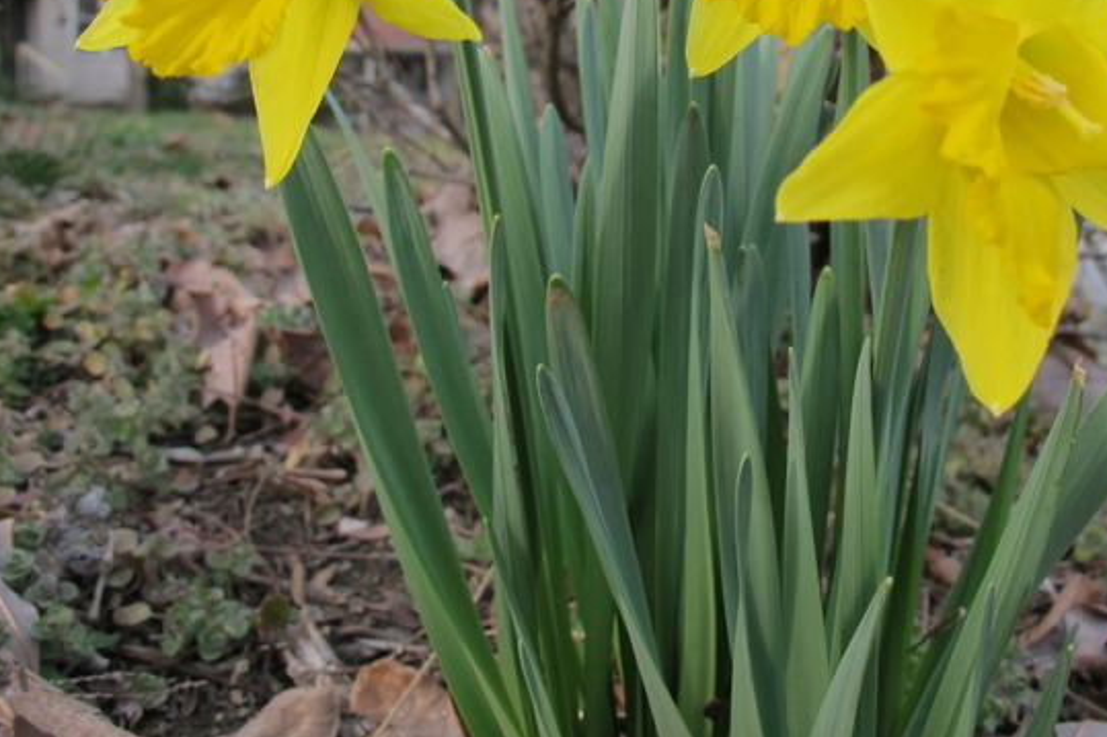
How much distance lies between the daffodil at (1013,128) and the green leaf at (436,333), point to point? ~12.6 centimetres.
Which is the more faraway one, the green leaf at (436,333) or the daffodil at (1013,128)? The green leaf.
